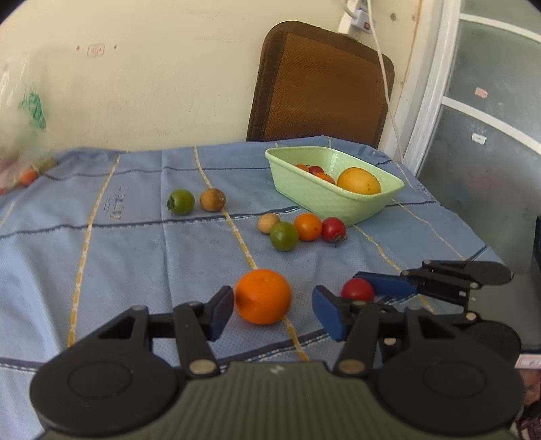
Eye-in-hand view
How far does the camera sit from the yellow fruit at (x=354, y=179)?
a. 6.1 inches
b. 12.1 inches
b
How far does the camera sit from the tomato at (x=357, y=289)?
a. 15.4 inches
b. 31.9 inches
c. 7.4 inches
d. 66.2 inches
c
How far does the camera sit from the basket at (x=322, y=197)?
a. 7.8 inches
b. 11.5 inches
b
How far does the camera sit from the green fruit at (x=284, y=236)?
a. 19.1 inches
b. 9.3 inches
b
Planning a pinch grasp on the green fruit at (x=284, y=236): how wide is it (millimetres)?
27 millimetres
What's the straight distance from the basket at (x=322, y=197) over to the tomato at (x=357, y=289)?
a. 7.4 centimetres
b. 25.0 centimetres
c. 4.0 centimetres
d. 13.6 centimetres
d
